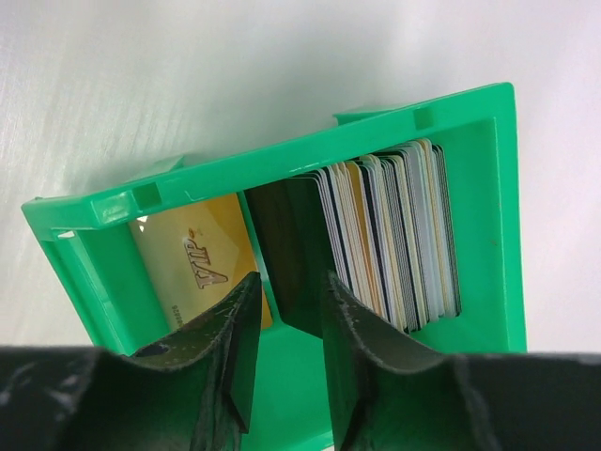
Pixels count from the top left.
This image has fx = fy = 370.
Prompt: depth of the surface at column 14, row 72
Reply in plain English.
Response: The surface at column 14, row 72 has a depth from the camera of 0.155m.

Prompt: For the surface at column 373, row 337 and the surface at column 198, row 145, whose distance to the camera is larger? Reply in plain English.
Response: Given the surface at column 373, row 337 and the surface at column 198, row 145, the farther one from the lens is the surface at column 198, row 145.

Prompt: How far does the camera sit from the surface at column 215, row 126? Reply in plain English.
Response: The surface at column 215, row 126 sits 0.179m from the camera.

